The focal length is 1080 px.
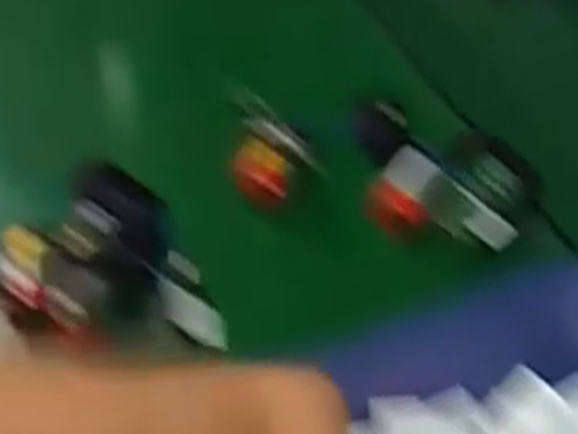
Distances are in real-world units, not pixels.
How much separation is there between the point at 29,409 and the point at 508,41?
1119mm

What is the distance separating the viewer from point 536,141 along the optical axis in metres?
1.396

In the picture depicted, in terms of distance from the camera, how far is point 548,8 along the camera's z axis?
3.794 feet

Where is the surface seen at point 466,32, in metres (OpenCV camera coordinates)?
(0.186, -0.194, 1.131)

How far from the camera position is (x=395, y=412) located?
31.7cm

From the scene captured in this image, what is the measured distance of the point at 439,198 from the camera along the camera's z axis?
37.2 centimetres

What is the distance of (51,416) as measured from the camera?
16.0 cm

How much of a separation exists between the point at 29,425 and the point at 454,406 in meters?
0.179

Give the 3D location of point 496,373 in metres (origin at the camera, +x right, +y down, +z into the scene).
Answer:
(0.064, 0.049, 0.330)

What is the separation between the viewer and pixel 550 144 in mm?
1401

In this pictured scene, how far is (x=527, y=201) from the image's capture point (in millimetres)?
370

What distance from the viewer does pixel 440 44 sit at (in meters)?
1.133

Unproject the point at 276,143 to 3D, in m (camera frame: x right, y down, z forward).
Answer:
(-0.003, -0.026, 0.390)

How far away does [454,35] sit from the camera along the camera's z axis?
1.146 meters
